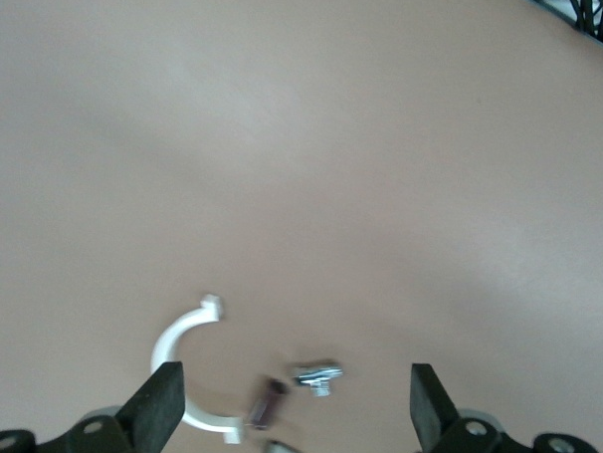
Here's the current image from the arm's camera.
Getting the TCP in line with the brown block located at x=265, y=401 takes 62 mm to the left and 172 mm down.
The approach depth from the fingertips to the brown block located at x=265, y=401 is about 310 mm.
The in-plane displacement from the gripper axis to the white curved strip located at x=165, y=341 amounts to 190 mm to the left and 98 mm down.
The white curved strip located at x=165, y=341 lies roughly 385 mm from the fingertips.
